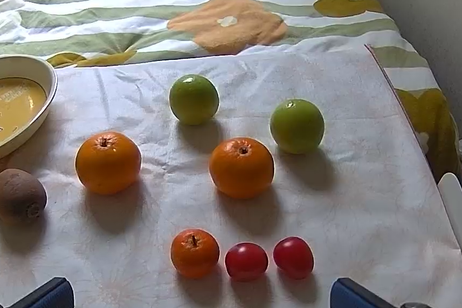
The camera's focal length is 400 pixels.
- Along the viewing direction, how far away is the small red tomato near (294, 258)?
- 0.307 m
- Along the viewing direction, how far away is the kiwi?
- 0.335 m
- Along the viewing direction, how far away is the pale cloth near (362, 199)?
- 0.366 m
